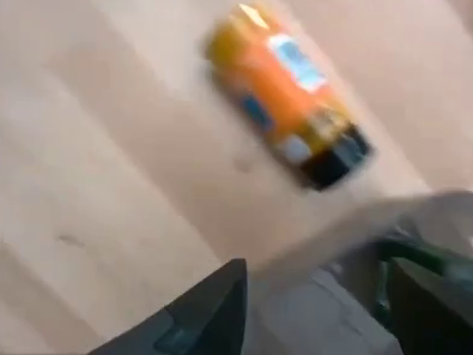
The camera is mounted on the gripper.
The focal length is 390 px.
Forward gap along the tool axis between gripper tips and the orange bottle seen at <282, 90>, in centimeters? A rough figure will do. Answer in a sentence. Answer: Along where the gripper points, the separation between its tips and the orange bottle seen at <282, 90> is 13 cm.
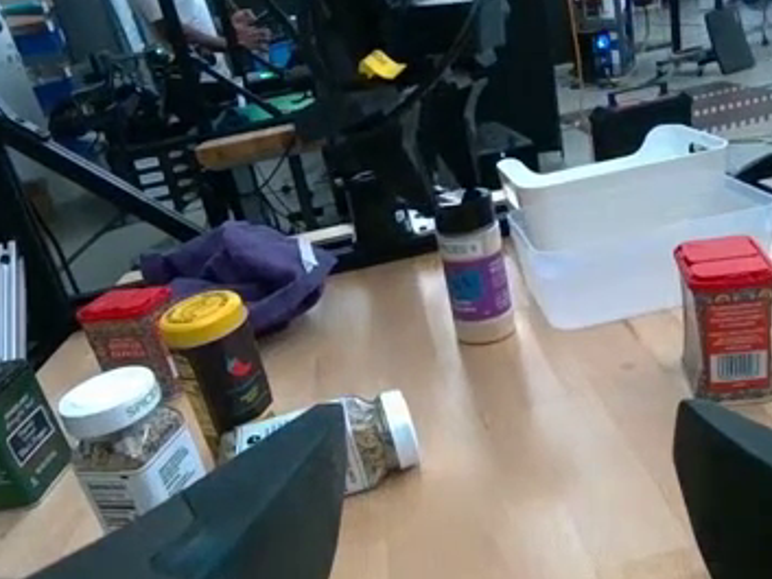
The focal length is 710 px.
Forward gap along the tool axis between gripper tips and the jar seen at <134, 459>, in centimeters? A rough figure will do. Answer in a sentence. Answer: Along where the gripper points, the separation between its tips and the jar seen at <134, 459> is 19 cm.
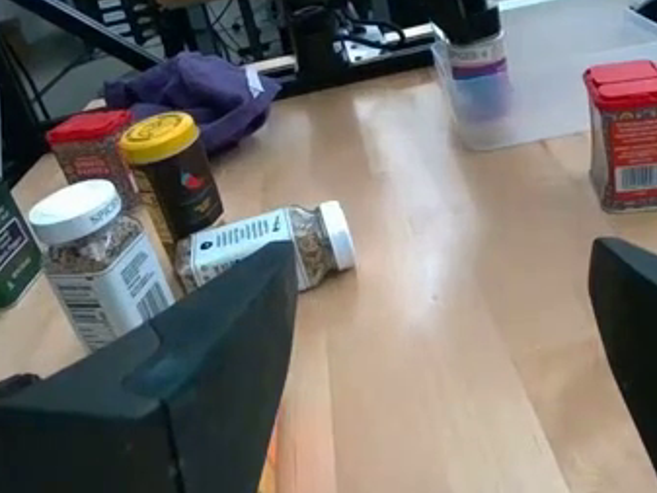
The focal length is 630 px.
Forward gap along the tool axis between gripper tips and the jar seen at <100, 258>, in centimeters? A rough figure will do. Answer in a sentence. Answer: Along where the gripper points, the separation between its tips and the jar seen at <100, 258> is 20 cm.
